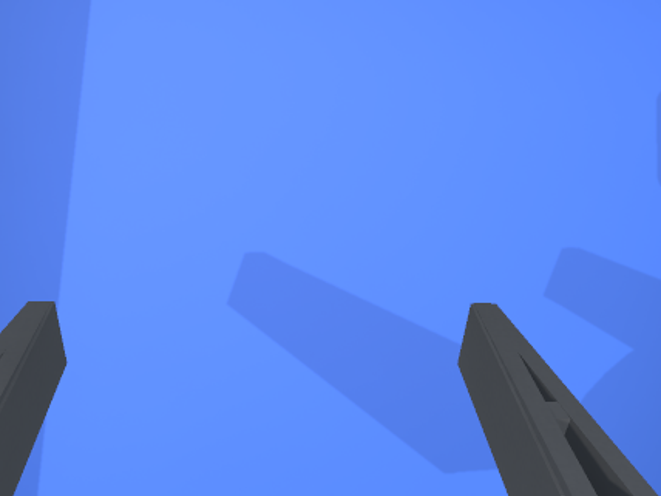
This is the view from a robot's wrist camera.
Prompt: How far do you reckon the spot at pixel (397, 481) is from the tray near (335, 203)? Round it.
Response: 9 cm.

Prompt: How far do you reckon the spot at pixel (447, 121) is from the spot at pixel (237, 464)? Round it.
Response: 12 cm.

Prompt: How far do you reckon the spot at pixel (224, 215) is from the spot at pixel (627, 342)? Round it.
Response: 13 cm.

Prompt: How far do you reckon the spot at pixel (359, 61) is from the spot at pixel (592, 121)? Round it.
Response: 7 cm.

